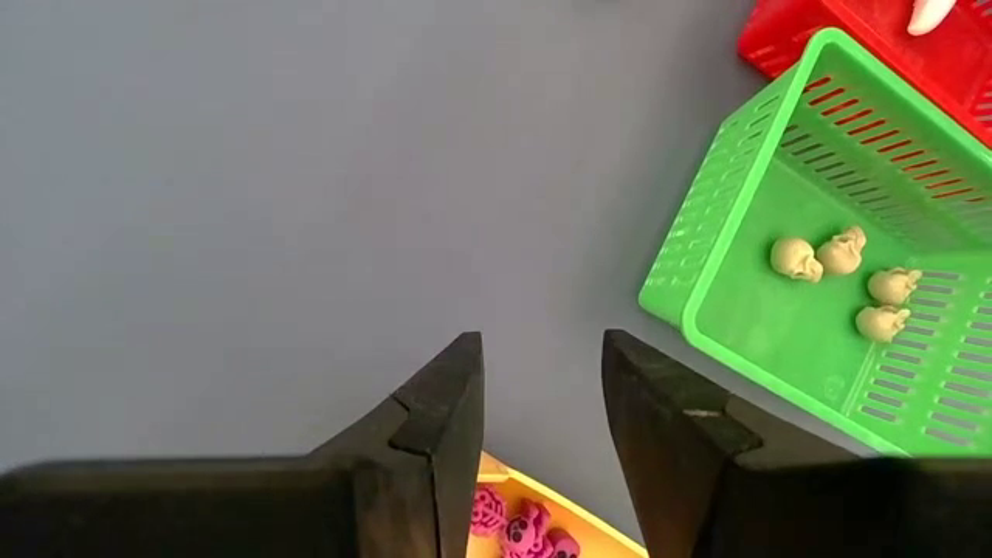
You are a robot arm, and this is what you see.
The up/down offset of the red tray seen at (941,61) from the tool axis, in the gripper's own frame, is 70 mm up.
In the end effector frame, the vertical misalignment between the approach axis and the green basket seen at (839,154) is 33 mm up.
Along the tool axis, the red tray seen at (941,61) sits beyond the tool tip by 166 mm.
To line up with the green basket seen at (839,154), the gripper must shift right.
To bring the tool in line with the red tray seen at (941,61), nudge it right.
